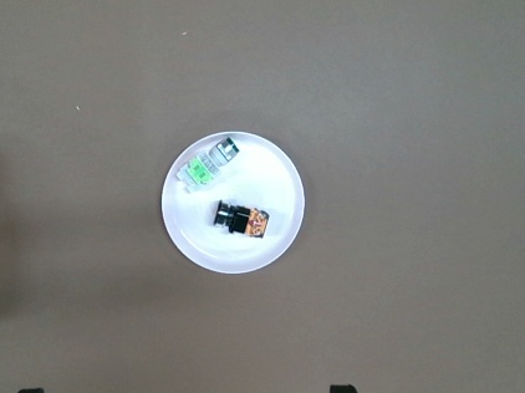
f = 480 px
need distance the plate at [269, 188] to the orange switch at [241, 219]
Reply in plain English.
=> The estimated distance from the orange switch at [241, 219] to the plate at [269, 188] is 0.057 metres.
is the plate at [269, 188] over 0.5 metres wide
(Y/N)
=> N.
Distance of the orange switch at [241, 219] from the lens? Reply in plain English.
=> The orange switch at [241, 219] has a depth from the camera of 0.621 metres.
